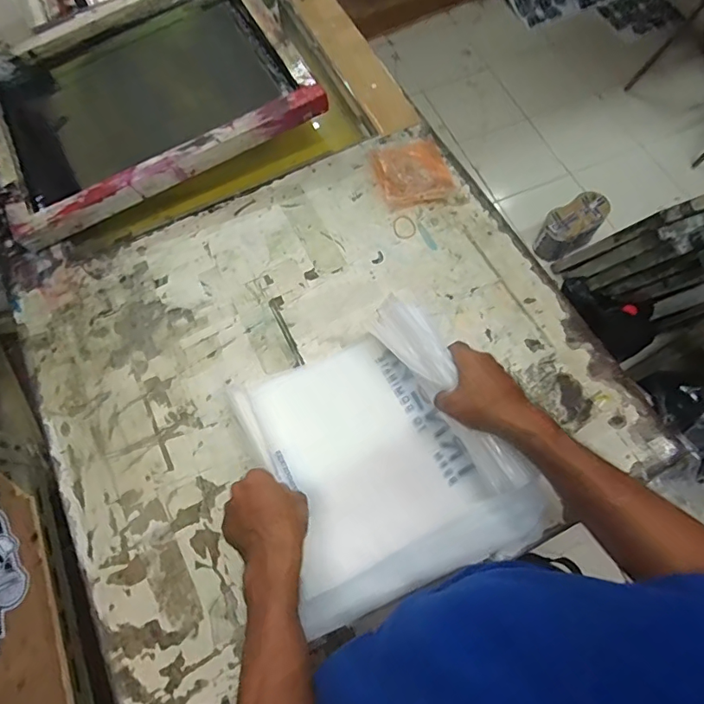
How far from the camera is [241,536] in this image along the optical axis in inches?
18.23

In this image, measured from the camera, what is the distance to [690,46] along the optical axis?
5.591ft

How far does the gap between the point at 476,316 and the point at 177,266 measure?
441 mm

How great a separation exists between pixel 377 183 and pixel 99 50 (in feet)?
1.831

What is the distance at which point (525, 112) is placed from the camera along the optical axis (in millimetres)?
1788

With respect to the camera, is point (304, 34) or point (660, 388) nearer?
point (304, 34)

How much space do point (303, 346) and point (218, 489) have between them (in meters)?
0.216

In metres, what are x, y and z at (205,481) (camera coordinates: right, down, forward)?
(-0.183, 0.162, 0.601)

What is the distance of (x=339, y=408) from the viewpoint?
24.89 inches

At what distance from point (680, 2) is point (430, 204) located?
1.983 m

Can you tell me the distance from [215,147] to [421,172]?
1.025ft

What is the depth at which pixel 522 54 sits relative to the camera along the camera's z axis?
1.869m

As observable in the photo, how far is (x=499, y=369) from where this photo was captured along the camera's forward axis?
51.6 cm

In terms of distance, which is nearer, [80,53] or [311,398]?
[311,398]

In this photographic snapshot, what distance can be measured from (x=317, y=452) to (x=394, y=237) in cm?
33.8

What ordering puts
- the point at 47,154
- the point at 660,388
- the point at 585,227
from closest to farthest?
1. the point at 47,154
2. the point at 660,388
3. the point at 585,227

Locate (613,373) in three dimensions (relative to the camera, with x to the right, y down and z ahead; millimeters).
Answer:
(336, 27, 619)

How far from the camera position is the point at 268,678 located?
371mm

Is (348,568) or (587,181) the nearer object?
(348,568)

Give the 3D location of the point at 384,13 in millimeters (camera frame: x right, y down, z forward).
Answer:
(143, -1495, 2124)

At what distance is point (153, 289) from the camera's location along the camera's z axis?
70.0 centimetres

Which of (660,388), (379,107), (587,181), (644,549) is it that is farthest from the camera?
(587,181)

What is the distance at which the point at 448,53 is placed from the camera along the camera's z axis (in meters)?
1.830
